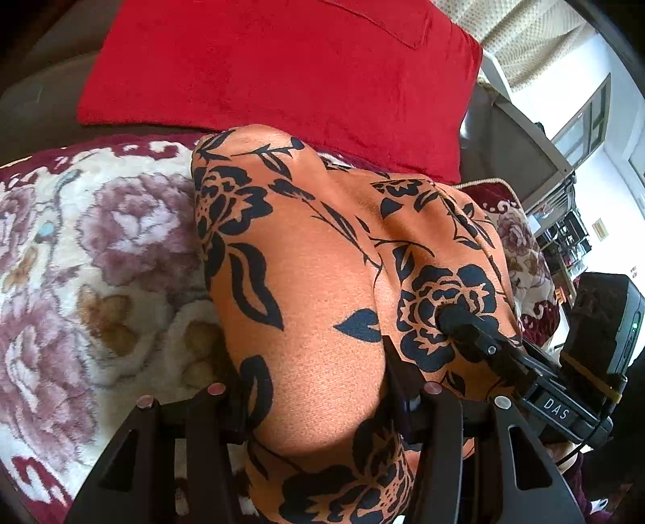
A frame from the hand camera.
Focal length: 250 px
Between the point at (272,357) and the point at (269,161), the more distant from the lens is the point at (269,161).
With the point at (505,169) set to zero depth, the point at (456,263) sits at -55.8 cm.
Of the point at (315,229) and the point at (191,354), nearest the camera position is the point at (315,229).
